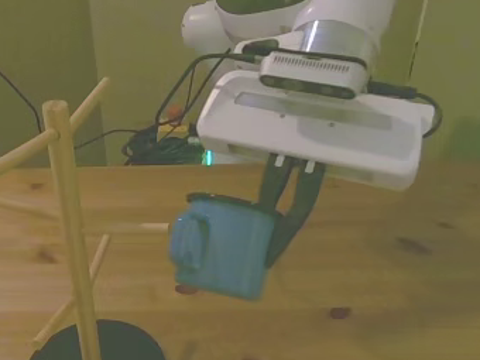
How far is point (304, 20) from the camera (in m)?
0.528
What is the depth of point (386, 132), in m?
0.480
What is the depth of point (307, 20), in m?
0.524
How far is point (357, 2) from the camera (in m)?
0.515
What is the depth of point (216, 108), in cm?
53.5
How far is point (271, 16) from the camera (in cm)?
54.7
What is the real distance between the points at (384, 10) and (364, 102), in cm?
10.1
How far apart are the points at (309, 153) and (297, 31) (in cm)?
12.2
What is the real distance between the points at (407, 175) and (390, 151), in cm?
2.4
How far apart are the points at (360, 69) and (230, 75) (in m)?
0.117
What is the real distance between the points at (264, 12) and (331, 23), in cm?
7.0
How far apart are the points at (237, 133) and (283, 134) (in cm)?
4.1
